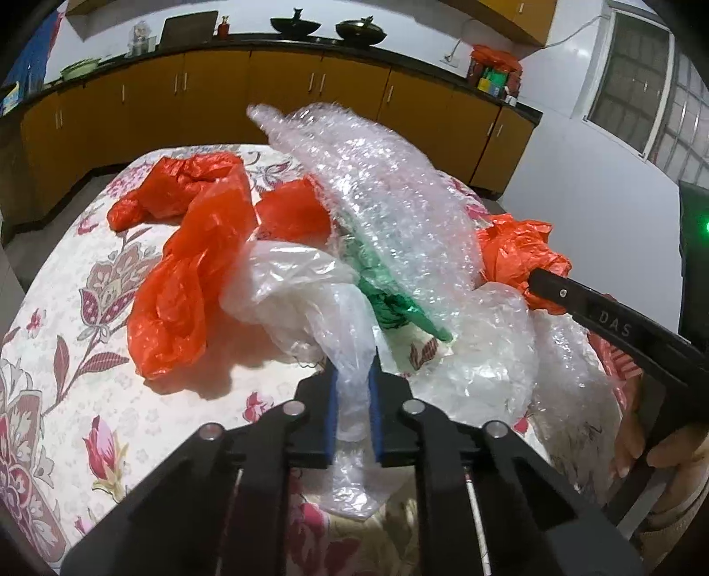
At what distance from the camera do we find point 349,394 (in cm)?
10.3

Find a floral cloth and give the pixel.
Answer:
(66, 354)

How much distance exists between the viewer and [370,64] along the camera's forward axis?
3.567ft

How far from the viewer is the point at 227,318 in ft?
0.501

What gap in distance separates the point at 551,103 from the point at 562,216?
87.2 centimetres

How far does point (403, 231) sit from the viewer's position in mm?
148

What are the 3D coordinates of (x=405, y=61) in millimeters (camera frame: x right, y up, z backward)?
(386, 1693, -1459)

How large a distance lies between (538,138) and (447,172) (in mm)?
808

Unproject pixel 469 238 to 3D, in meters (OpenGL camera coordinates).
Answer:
(0.083, 0.037, -0.180)

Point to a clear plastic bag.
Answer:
(309,288)

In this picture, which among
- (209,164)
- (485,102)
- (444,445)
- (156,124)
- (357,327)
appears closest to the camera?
(444,445)

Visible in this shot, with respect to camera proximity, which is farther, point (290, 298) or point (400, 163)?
point (400, 163)

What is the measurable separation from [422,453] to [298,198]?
0.182 m

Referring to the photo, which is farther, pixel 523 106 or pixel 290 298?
pixel 523 106

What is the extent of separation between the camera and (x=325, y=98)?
1.208 m

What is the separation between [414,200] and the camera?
0.164 m

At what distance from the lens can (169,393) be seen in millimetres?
111

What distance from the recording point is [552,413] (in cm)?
13.4

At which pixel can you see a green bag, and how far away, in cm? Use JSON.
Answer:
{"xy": [390, 301], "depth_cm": 15.7}

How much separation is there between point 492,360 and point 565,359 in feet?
0.292
